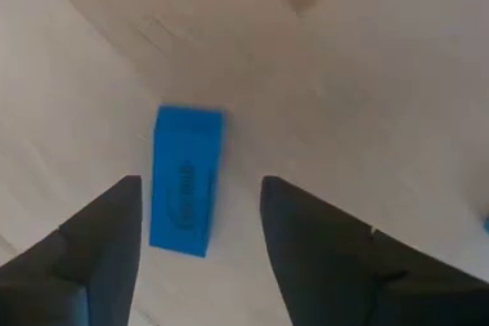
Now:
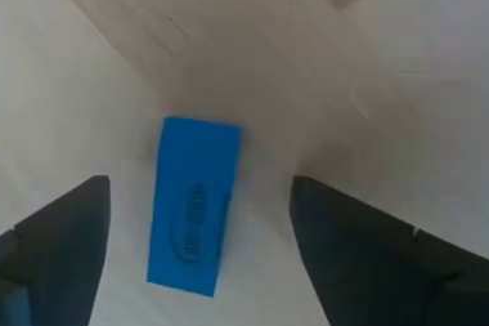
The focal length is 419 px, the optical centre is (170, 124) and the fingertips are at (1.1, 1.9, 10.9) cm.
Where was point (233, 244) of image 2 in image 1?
[220, 212]
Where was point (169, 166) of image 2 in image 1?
[164, 149]
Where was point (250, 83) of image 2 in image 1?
[229, 75]
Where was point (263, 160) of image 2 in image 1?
[242, 139]
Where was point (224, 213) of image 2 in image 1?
[211, 187]
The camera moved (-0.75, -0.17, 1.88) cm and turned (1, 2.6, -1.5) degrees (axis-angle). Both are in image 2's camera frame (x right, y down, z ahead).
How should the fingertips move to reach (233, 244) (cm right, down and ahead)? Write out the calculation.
In image 1: (220, 212)
Lens distortion: small
Without the rotation = (220, 212) rotated by (-1, -2.6, 1.5) degrees = (199, 220)
Parallax in x = 199 - 233 = -34 px
Pixels from centre = 199 - 170 = 29 px
Depth = (focal length × move right - pixels from centre × move ahead) / parallax = (419 × (-0.75) - 29 × 1.88) / (-34) = (-314.25 - 54.52) / (-34) = -368.77 / (-34) = 10.8 cm
Right of the camera = (x - centre x) × depth / focal length = (233 - 170) × 10.8 / 419 = 1.6 cm
Down from the camera = (y - centre y) × depth / focal length = (244 - 124) × 10.8 / 419 = 3.1 cm
Offset = (right, down, depth) - fingertips = (1.6, 3.1, 10.8) - (1.1, 1.9, 10.9) = (0.5, 1.2, -0.1) cm
Would closing now pinch that exact spot? maybe
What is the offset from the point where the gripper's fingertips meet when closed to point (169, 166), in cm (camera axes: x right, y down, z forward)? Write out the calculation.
In image 1: (164, 149)
Lens distortion: small
Without the rotation = (164, 149) rotated by (-1, -2.6, 1.5) degrees = (144, 156)
Parallax in x = 144 - 169 = -25 px
Pixels from centre = 144 - 170 = -26 px
Depth = (focal length × move right - pixels from centre × move ahead) / parallax = (419 × (-0.75) - (-26) × 1.88) / (-25) = (-314.25 - (-48.88)) / (-25) = -265.37 / (-25) = 10.6 cm
Right of the camera = (x - centre x) × depth / focal length = (169 - 170) × 10.6 / 419 = 0.0 cm
Down from the camera = (y - centre y) × depth / focal length = (166 - 124) × 10.6 / 419 = 1.1 cm
Offset = (right, down, depth) - fingertips = (0.0, 1.1, 10.6) - (1.1, 1.9, 10.9) = (-1.1, -0.8, -0.3) cm
Would closing now pinch that exact spot? yes
